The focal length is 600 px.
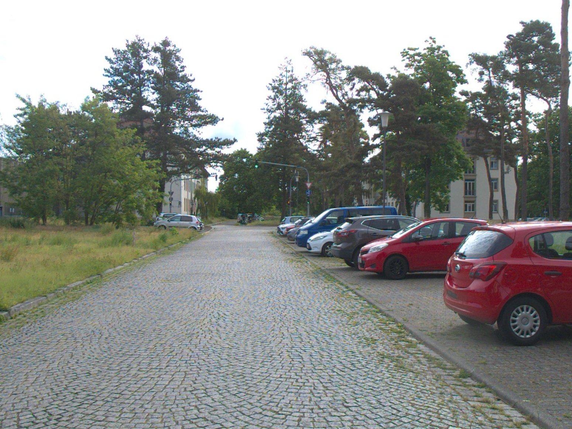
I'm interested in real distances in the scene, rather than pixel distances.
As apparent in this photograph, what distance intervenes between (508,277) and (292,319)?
3100 mm

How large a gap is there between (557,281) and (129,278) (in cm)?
1065

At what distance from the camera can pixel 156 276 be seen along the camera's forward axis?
1516 cm

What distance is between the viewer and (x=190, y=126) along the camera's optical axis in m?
70.5

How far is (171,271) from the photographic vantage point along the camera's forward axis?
16729mm

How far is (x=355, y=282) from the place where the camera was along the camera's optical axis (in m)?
14.3

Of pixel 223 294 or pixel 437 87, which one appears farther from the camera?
pixel 437 87

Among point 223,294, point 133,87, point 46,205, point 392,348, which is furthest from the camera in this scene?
point 133,87

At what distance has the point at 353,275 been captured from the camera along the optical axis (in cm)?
1628

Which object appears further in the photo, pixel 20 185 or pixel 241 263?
pixel 20 185

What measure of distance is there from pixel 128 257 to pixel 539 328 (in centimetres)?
1514

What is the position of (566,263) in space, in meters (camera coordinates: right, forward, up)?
(3.53, 7.47, -0.59)

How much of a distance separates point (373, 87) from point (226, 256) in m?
33.9

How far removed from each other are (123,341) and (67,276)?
23.3 ft

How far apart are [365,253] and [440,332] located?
7927mm

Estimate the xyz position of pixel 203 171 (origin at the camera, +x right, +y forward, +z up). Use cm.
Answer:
(-989, 7130, 491)

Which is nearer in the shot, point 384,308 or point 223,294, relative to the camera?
point 384,308

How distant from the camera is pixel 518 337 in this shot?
290 inches

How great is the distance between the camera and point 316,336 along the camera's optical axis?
7.68m

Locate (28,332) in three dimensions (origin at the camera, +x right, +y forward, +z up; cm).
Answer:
(-352, 817, -154)

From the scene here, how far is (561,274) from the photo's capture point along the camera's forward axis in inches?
293

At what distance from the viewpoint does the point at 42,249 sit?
23.4m

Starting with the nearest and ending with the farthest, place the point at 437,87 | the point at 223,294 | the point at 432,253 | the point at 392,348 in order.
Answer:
the point at 392,348 < the point at 223,294 < the point at 432,253 < the point at 437,87
